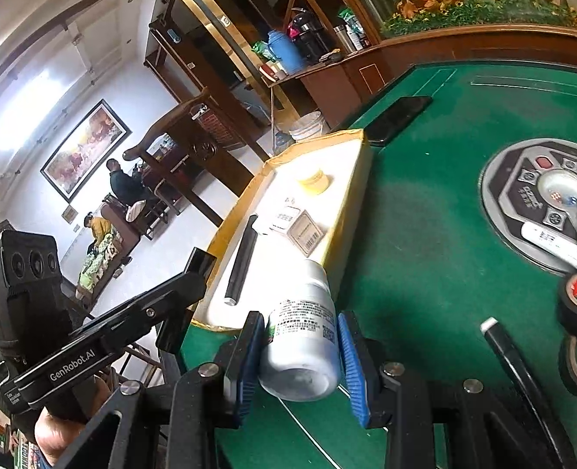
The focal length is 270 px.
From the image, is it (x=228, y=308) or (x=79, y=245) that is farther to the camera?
(x=79, y=245)

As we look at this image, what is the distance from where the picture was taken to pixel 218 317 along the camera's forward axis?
0.30m

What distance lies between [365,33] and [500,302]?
60.74 inches

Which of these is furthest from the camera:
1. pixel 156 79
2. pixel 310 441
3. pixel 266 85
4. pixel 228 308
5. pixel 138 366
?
pixel 156 79

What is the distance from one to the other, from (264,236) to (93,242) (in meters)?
4.72

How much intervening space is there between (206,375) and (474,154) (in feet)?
1.08

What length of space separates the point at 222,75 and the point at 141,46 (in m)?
1.77

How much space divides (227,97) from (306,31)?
229.1cm

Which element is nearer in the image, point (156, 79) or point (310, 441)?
point (310, 441)

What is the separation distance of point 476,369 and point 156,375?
6.467ft

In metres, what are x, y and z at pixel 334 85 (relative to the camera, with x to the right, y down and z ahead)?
(0.267, -0.904, 1.420)

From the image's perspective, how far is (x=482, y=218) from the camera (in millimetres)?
196

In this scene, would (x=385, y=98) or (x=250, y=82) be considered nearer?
(x=385, y=98)

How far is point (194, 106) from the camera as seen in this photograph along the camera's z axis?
87.0cm

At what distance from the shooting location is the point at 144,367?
1.64m

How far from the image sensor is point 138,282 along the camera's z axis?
286.5cm

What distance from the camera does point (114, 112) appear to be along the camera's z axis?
12.330ft

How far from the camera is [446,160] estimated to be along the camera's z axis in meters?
0.27

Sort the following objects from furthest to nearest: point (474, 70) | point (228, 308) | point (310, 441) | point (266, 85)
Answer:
point (266, 85) > point (474, 70) > point (228, 308) > point (310, 441)

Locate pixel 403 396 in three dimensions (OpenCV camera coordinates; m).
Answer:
(0.032, 0.045, 0.060)

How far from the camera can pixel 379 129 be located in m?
0.39

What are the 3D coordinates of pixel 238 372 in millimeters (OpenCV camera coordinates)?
(-16, 43, 76)

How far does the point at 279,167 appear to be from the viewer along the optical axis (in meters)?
0.44
